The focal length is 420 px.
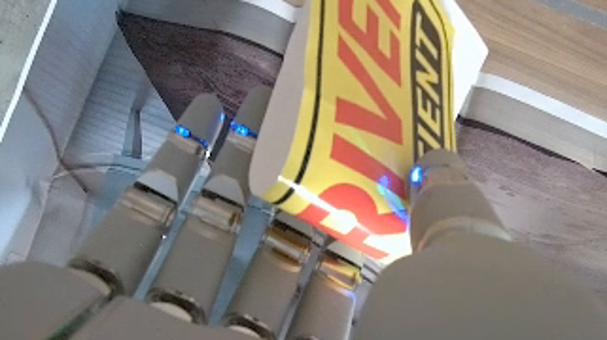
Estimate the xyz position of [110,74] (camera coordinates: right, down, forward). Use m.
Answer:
(-0.255, -0.113, 0.570)

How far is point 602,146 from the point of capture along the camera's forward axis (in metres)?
0.53

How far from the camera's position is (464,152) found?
0.51m

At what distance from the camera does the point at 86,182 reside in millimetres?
550

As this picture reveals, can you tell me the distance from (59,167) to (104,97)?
105 mm

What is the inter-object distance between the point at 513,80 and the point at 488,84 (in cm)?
2.6

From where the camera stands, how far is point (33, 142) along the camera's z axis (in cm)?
49.5

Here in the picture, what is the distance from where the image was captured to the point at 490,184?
1.678ft

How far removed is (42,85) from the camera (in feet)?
1.59

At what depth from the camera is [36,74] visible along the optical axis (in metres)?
0.47

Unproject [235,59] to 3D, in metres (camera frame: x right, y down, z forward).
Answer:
(-0.081, -0.119, 0.518)

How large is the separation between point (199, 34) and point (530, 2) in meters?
0.36

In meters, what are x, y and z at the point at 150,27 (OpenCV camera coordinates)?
(-0.198, -0.167, 0.567)

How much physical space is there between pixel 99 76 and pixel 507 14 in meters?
0.49

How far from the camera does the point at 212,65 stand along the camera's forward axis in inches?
20.55

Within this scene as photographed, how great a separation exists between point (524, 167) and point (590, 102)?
0.300 feet

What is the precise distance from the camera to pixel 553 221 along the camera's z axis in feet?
1.68
